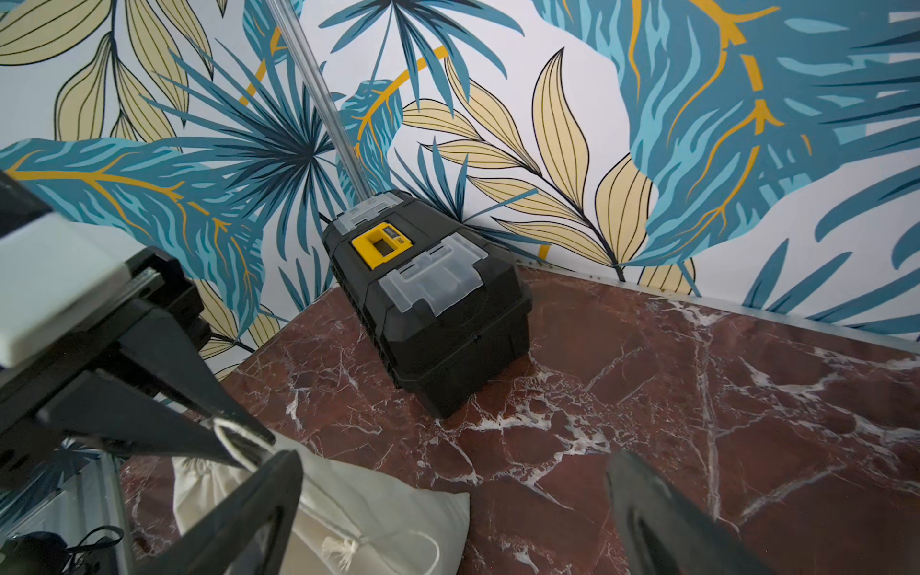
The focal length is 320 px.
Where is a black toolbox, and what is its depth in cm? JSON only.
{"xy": [436, 290], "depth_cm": 38.3}
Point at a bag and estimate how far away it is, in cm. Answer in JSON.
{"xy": [346, 542], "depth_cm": 19.0}
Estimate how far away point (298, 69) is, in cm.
73.4
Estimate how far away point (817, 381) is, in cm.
36.9
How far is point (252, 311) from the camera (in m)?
0.762
